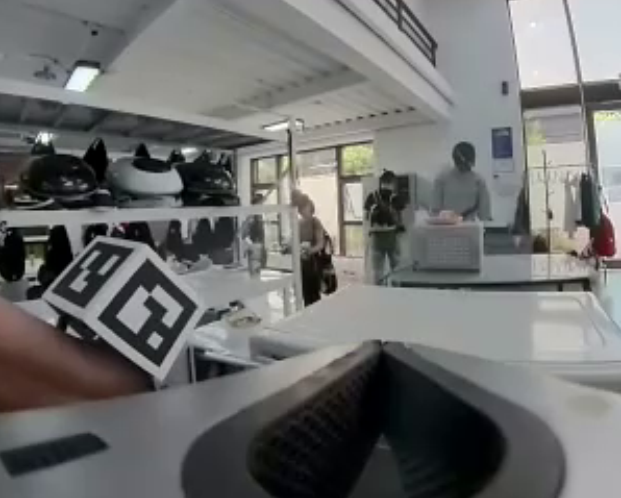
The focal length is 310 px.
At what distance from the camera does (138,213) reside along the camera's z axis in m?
1.25

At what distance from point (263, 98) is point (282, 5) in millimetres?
2585

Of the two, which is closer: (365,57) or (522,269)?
(522,269)

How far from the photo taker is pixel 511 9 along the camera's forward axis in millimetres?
3372

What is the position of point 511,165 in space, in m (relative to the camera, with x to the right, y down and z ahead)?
(2.848, -1.136, 3.760)

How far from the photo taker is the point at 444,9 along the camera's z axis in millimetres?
3905

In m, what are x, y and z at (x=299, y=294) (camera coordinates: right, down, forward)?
(-0.076, 0.295, 2.067)

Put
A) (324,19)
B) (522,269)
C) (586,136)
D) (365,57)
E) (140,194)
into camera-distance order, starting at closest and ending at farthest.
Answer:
(140,194) → (522,269) → (324,19) → (365,57) → (586,136)

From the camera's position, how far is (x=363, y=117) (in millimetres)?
5273

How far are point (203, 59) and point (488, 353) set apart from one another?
11.794 feet

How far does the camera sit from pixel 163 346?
8.42 inches

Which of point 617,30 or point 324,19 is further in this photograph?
point 617,30

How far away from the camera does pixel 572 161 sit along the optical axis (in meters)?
3.31

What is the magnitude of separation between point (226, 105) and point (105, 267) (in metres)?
4.87

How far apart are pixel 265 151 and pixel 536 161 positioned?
15.812 feet

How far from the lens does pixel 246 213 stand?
1723 mm

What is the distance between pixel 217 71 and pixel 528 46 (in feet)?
14.65

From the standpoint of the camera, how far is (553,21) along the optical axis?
301.6cm

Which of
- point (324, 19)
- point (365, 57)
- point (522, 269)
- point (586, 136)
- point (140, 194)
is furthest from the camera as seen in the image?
point (586, 136)

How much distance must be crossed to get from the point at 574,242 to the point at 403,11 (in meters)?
3.99

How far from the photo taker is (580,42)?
284.5 centimetres

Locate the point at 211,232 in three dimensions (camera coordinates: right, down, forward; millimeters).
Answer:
(-710, -108, 2285)
